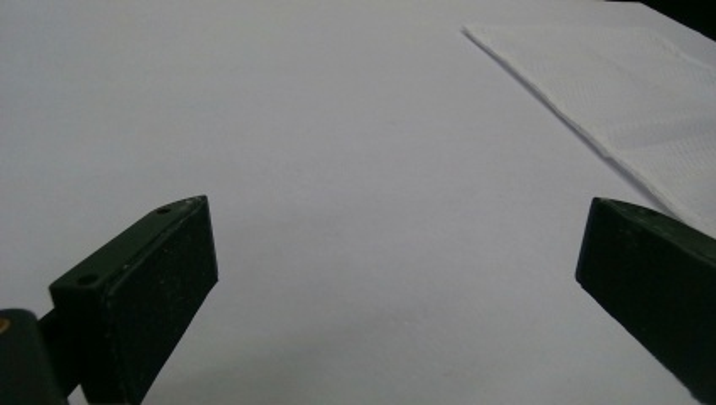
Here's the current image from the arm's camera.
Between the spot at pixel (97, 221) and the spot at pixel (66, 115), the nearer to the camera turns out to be the spot at pixel (97, 221).
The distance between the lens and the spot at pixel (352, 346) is 14.8 centimeters.
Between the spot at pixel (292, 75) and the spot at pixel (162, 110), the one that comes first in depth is the spot at pixel (162, 110).
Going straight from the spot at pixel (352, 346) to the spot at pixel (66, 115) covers 20.8 centimeters.
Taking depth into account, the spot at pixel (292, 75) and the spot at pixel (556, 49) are 29.9 centimeters apart.
